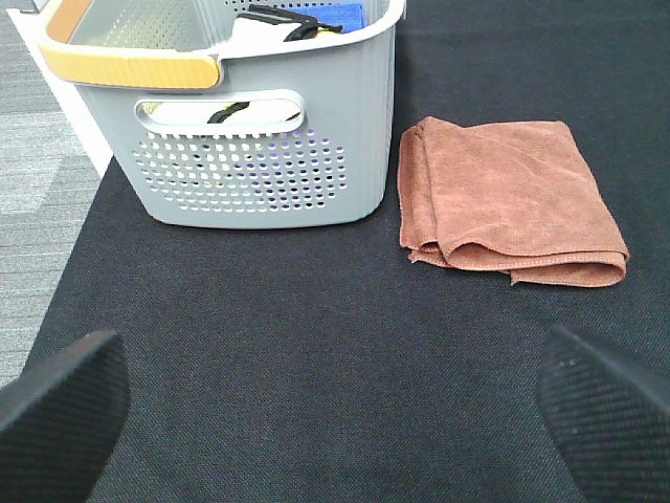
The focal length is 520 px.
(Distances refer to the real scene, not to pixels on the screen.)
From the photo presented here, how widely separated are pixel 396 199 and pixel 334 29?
0.733 ft

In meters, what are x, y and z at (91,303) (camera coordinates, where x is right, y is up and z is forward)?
(-0.201, -0.062, 0.434)

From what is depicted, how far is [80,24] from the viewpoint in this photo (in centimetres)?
39.5

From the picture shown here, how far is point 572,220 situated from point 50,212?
143.8 centimetres

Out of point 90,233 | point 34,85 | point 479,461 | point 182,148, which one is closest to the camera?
point 479,461

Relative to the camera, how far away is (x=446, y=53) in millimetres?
626

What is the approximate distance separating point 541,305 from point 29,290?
50.29 inches

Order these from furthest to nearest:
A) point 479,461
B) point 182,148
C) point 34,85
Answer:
point 34,85, point 182,148, point 479,461

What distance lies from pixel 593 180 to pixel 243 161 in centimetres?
29.6

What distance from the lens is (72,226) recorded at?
4.646 feet

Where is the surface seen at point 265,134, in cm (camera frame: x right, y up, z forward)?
(-4.9, 6.8, 37.5)

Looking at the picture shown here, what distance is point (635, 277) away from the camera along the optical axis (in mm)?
408

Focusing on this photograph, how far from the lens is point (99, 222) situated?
495mm

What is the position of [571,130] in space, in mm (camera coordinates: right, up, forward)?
(238, 98, 522)

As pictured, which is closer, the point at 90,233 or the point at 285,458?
the point at 285,458

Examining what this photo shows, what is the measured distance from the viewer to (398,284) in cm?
42.1

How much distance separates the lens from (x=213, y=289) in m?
0.433

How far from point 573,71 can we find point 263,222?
39.4cm

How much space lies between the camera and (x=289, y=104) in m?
0.445

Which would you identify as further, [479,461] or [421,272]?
[421,272]

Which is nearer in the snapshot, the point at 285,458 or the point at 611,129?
the point at 285,458

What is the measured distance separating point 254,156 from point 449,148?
19.2 cm

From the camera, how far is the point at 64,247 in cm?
137.1
